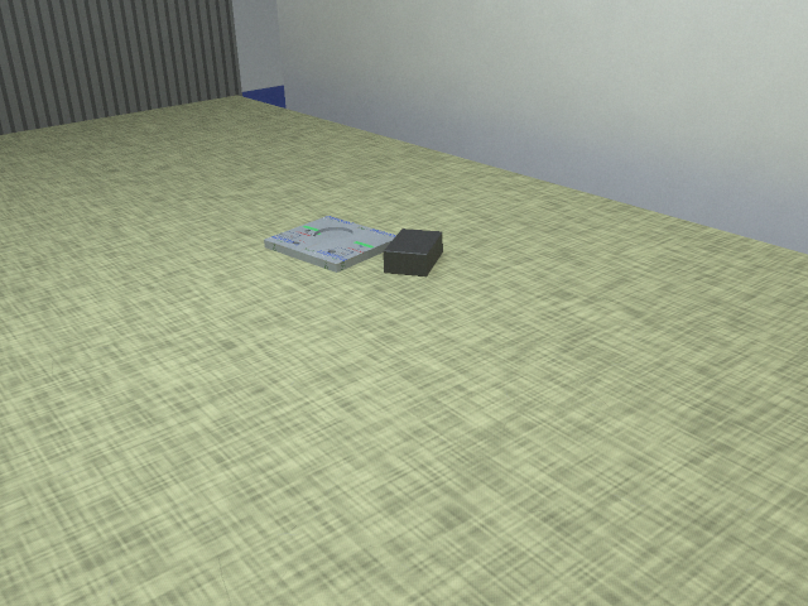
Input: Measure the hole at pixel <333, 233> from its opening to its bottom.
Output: approx. 4 mm
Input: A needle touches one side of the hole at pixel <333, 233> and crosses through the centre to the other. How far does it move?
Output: approx. 47 mm
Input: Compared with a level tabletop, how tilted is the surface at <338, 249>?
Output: approx. 1°
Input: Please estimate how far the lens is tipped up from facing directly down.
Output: approx. 65°
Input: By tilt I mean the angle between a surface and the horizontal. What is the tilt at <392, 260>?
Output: approx. 90°
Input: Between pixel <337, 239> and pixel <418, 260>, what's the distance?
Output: approx. 141 mm
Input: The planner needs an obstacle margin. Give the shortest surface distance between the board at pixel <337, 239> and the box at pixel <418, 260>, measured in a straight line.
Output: approx. 12 mm
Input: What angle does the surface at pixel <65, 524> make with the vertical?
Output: approx. 90°
